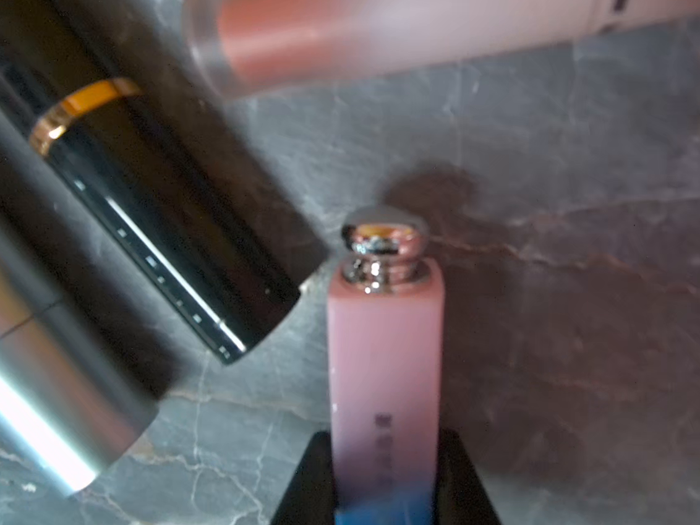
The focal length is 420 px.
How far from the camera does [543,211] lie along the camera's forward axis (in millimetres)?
80

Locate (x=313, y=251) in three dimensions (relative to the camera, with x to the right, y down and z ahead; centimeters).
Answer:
(-0.8, -0.3, 9.1)

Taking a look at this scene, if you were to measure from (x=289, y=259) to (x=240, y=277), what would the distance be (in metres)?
0.016

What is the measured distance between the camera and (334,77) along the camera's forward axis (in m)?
0.066

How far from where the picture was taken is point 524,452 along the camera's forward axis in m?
0.099

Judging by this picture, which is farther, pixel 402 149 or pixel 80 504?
pixel 80 504

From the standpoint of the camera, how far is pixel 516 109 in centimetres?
7.4

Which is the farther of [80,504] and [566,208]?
[80,504]

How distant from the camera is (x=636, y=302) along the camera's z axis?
8.3cm

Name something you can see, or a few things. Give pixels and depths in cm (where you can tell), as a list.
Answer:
- gold band [86,101]
- square pink lipstick [384,347]: 7.2 cm

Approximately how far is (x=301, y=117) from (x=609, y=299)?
0.237 ft

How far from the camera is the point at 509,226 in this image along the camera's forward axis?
82 millimetres

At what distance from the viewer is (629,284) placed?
82 mm

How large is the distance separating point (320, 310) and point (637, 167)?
0.230ft

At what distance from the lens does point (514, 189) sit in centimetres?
7.9

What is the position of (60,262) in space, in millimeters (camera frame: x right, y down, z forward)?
(-67, -1, 103)

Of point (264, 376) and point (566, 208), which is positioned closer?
point (566, 208)
